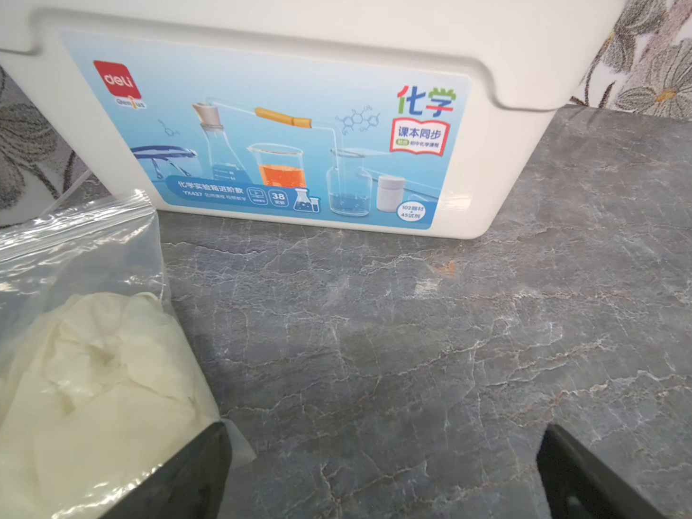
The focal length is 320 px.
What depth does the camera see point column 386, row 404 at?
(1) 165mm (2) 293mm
1
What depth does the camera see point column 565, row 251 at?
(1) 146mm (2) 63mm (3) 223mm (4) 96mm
3
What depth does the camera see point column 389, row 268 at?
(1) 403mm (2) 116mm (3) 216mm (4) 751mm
3
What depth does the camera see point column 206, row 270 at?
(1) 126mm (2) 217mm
2
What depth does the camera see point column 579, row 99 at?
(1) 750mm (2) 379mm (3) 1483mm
2
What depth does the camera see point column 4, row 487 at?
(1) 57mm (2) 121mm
2
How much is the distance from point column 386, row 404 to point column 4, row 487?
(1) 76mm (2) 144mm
2
